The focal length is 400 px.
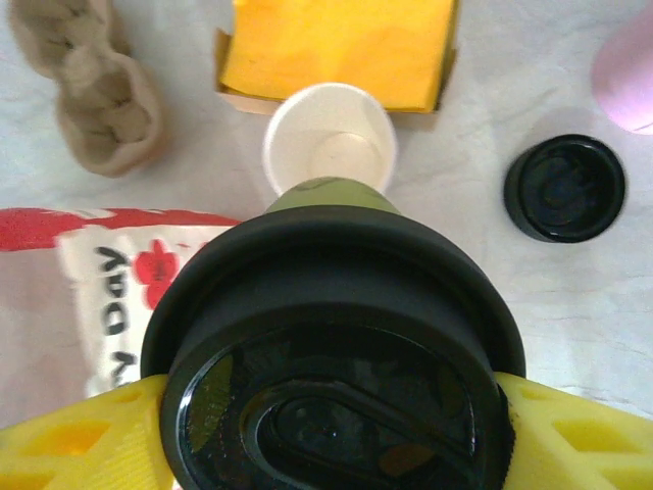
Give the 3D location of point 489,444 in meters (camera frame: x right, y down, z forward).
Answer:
(0.032, 0.038, 0.077)

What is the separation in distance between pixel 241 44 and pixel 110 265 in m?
0.281

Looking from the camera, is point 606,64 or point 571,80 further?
point 571,80

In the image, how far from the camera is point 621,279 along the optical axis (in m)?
0.364

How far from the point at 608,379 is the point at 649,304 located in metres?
0.078

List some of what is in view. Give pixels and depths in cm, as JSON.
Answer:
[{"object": "takeout coffee", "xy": [337, 307], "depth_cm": 6.8}, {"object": "pink cup", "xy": [628, 71], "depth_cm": 31.1}, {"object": "yellow napkin box", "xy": [342, 46], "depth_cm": 36.7}, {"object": "loose black lid", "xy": [563, 186], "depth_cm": 34.4}]

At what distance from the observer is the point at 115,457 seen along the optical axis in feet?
0.210

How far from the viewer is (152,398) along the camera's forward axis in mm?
78

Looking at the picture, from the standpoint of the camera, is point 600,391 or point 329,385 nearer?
point 329,385

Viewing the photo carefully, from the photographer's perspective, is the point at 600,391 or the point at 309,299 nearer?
the point at 309,299

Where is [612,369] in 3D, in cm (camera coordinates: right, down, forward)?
(27.1, 11.4, 36.9)

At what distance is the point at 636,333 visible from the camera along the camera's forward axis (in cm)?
36.4

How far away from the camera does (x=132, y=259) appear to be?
0.668ft

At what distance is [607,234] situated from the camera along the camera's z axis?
36.5 centimetres

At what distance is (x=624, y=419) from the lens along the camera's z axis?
0.223ft

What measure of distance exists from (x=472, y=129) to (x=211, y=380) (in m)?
0.375

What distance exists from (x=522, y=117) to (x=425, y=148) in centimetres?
9.2

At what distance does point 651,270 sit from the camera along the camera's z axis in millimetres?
360
